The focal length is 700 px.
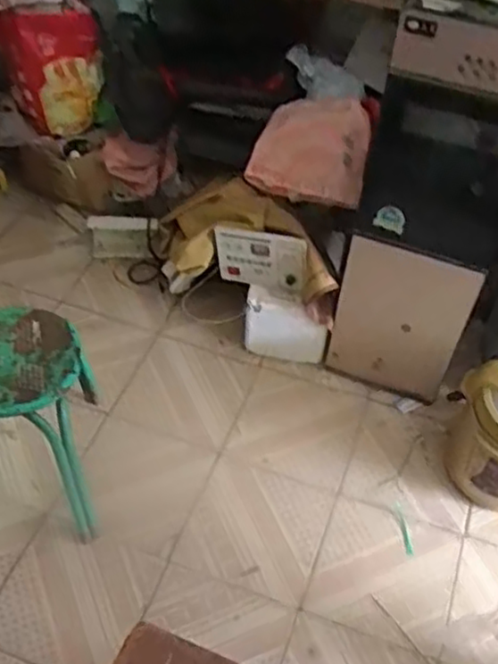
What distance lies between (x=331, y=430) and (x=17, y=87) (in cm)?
104.1

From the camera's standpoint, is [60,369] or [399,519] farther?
[399,519]

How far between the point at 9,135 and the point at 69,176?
173 mm

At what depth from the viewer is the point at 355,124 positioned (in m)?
1.575

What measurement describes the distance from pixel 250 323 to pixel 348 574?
24.35 inches

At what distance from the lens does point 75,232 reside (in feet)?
6.040

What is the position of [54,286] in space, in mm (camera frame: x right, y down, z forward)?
(-503, -117, 1828)

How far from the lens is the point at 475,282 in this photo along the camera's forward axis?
145.1 cm

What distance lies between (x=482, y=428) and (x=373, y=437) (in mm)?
266

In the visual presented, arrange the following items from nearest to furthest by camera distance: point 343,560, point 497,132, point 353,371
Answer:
1. point 497,132
2. point 343,560
3. point 353,371

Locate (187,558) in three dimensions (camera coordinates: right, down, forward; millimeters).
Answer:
(-128, 472, 1423)

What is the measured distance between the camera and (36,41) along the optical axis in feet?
4.832

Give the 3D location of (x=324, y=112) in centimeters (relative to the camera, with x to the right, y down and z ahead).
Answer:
(16.4, -47.6, 157.3)

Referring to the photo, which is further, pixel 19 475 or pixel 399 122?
pixel 19 475

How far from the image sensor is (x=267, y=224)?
1547 mm

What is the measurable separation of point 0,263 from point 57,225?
0.175 metres

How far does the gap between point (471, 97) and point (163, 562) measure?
1036mm

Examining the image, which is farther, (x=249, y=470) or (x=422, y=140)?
(x=249, y=470)

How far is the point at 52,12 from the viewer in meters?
1.429

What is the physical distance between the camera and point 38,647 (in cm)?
131.3

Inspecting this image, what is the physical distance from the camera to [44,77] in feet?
5.164

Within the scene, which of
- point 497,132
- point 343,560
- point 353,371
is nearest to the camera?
point 497,132

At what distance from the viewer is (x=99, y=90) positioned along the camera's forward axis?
164.8 centimetres
